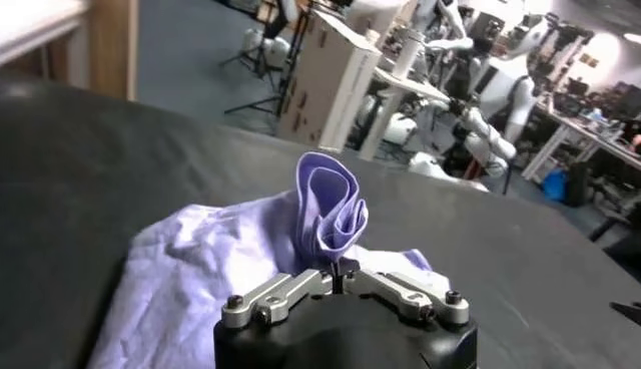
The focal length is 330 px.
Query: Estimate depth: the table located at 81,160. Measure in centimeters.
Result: 36.0 centimeters
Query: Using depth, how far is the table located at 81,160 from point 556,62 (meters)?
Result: 2.609 meters
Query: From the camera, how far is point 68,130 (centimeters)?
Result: 39.1 centimeters
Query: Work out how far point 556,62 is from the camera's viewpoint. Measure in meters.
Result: 2.104 meters
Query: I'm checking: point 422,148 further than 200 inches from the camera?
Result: no
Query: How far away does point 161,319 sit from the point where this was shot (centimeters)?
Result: 24.8 centimeters
